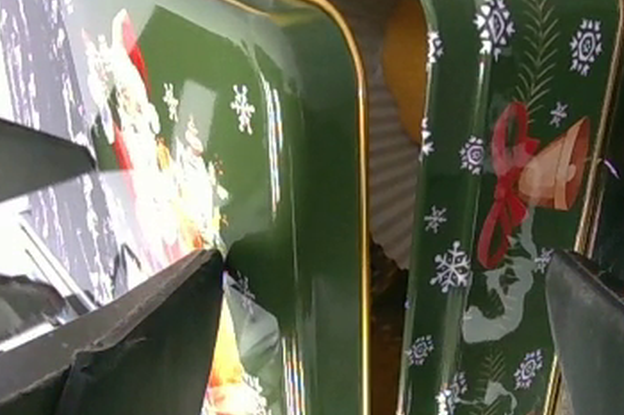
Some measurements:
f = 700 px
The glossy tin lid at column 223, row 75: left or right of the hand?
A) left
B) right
A) left
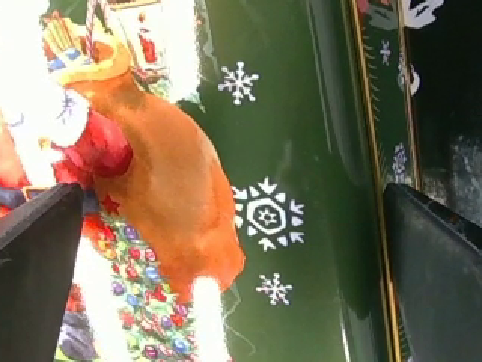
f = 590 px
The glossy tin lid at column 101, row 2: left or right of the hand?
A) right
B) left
B) left
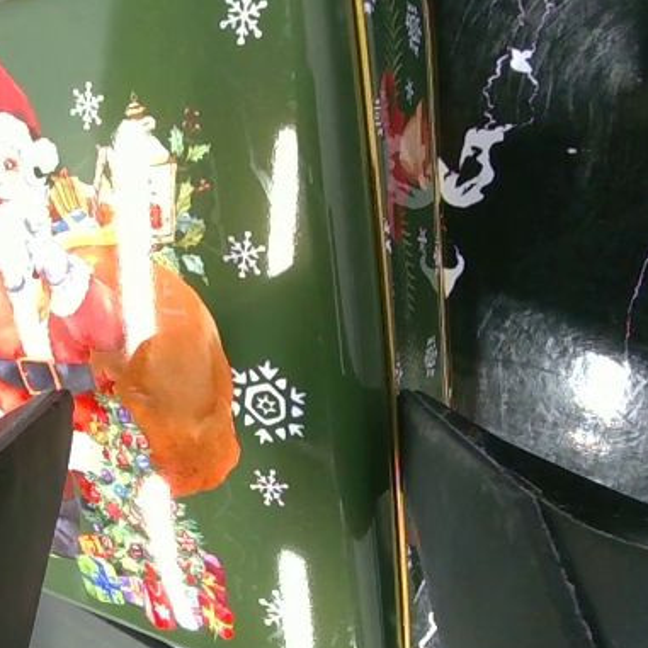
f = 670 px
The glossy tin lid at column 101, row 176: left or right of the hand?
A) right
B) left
B) left
